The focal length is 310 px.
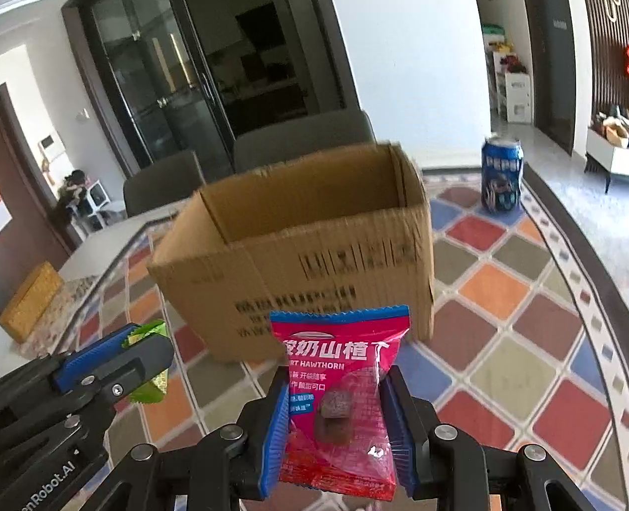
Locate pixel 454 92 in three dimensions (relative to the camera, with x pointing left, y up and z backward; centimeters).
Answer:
(-59.8, 74.7, -113.1)

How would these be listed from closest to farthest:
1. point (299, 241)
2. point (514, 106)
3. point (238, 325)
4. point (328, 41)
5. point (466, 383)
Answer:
point (299, 241) → point (466, 383) → point (238, 325) → point (328, 41) → point (514, 106)

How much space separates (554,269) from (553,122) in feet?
10.572

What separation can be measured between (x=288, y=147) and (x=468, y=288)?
1.896ft

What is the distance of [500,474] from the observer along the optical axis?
0.051 m

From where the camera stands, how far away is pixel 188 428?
0.269 m

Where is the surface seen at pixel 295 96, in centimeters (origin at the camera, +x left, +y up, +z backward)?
(23.4, 175.2, -306.0)

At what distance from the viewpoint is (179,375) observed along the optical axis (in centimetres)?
33.1

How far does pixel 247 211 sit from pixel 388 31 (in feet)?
3.861

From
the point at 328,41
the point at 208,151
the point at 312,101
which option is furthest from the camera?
the point at 208,151

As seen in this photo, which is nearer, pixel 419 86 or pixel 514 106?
pixel 419 86

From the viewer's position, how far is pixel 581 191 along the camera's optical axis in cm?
149.0

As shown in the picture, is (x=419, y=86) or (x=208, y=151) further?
(x=208, y=151)

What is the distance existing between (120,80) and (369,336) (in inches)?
85.67

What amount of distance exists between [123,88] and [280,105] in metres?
1.963

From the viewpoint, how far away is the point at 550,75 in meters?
2.011

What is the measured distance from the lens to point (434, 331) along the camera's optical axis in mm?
281

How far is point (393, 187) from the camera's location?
327 millimetres

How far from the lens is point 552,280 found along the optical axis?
0.277 m

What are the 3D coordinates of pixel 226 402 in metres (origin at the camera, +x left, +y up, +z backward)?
(0.095, -0.150, -0.284)

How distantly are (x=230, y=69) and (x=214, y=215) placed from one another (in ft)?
11.883

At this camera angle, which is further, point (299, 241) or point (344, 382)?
point (299, 241)

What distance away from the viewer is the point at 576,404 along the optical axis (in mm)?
169
